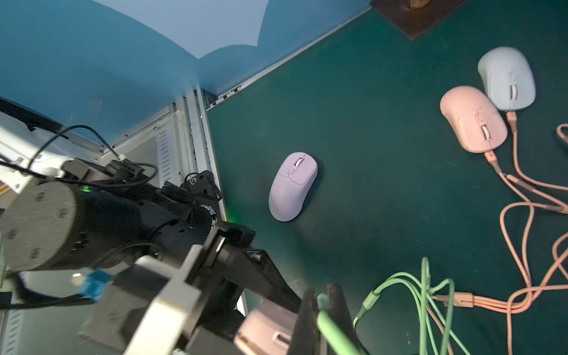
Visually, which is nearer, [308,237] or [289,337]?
[289,337]

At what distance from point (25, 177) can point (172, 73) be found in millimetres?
364

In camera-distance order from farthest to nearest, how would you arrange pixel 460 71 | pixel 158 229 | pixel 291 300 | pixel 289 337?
pixel 460 71 > pixel 158 229 > pixel 291 300 > pixel 289 337

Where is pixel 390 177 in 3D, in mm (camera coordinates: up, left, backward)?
(0, -169, -386)

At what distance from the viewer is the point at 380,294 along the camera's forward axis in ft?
1.121

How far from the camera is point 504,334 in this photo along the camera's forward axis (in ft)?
0.901

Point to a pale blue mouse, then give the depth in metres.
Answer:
[507, 79], 0.331 metres

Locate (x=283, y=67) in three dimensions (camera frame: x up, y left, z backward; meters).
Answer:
(0.229, -0.003, -0.563)

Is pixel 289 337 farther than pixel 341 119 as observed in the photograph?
No

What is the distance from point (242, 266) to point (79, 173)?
19.2 cm

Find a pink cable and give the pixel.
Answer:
(463, 297)

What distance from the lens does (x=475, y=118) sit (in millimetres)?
331

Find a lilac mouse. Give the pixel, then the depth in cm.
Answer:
(292, 187), 41.4 cm

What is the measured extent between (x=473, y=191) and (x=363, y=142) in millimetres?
176

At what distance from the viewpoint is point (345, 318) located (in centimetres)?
7.8

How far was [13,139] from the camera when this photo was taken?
0.297 meters

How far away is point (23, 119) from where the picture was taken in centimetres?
31.4

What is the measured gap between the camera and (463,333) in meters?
0.291

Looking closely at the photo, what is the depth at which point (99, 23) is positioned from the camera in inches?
18.68

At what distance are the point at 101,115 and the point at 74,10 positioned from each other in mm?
228
